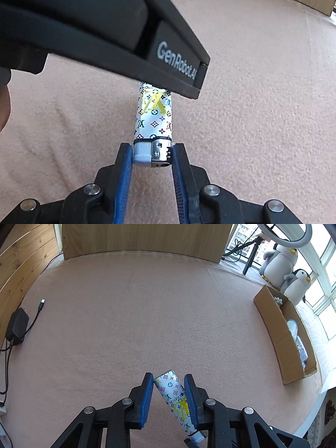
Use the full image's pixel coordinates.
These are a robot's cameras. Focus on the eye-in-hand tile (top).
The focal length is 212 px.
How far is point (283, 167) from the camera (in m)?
0.136
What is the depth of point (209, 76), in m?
0.200
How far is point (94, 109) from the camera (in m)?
0.177
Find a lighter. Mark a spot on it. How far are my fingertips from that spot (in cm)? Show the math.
Where the fingertips would meet: at (152, 153), depth ≈ 12.9 cm
Lighter: at (155, 121), depth ≈ 12.0 cm
Forward = object depth − fingertip depth = 12.0 − 12.9 = -0.9 cm
Right of the fingertips ≈ 0.2 cm
Down from the fingertips ≈ -2.1 cm
Total distance = √(forward² + right² + down²) = √((-0.9)² + 0.2² + (-2.1)²) = 2.3 cm
